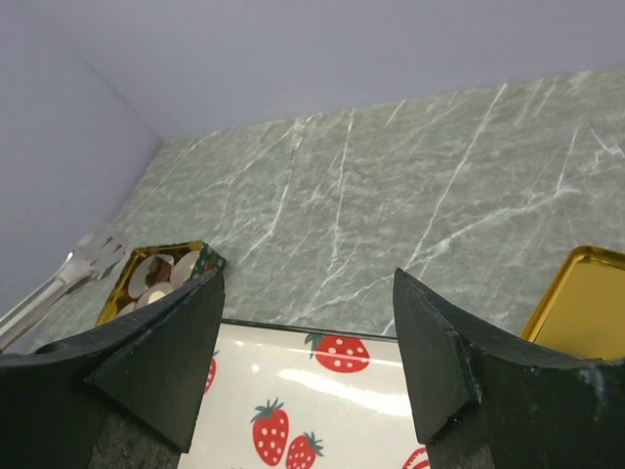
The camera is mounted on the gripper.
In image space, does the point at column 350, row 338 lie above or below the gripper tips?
The point at column 350, row 338 appears below the gripper tips in the picture.
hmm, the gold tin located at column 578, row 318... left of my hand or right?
With the gripper as reference, the gold tin located at column 578, row 318 sits to the right.
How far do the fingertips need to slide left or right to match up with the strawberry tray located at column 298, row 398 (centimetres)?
To be in line with the strawberry tray located at column 298, row 398, the fingertips should slide 1.9 centimetres to the left.
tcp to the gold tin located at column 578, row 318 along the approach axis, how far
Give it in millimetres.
The along-axis distance from the fingertips to the gold tin located at column 578, row 318 works out to 78 millimetres.
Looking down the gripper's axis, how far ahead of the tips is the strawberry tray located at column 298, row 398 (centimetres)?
The axial distance from the jaws to the strawberry tray located at column 298, row 398 is 4.7 centimetres.
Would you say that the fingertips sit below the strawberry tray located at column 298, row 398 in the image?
No.
